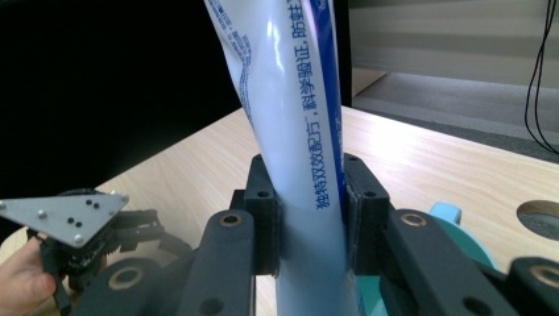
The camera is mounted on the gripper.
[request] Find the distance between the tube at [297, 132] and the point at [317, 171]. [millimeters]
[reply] 12 millimeters.
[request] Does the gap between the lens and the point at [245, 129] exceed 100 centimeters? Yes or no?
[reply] No.
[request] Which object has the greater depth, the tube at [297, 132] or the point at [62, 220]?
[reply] The point at [62, 220].
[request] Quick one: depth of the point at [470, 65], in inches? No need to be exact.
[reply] 51 inches.
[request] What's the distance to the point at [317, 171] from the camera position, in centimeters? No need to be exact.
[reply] 8 centimeters.
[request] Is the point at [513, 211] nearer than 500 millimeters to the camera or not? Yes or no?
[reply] Yes.
